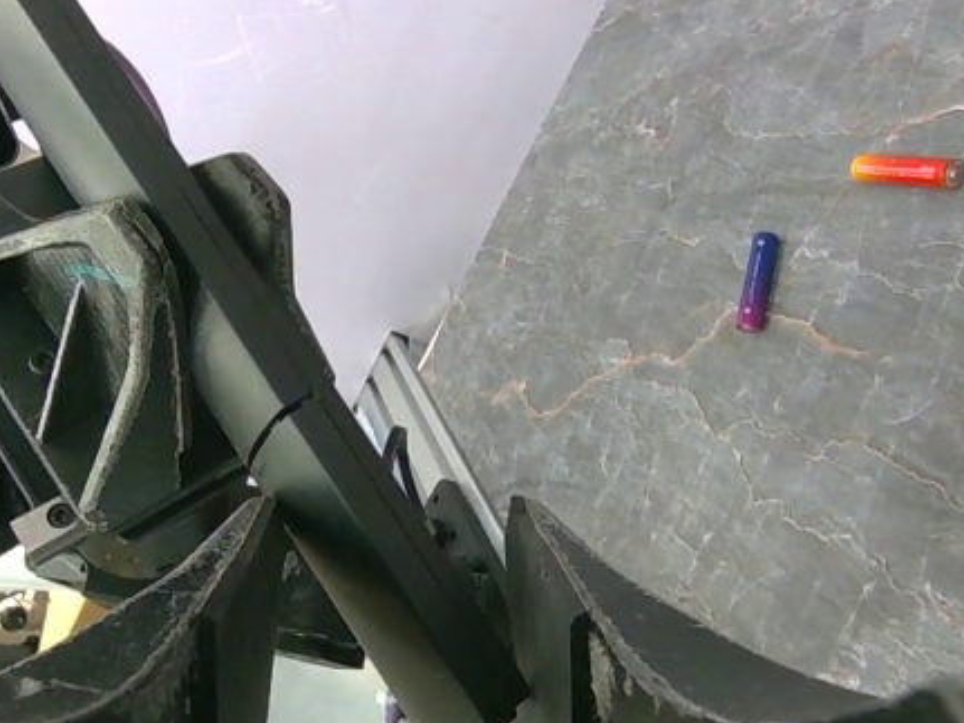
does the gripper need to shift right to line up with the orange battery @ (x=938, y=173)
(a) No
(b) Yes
(b) Yes
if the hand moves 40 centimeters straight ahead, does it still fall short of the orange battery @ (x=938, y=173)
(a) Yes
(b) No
(b) No
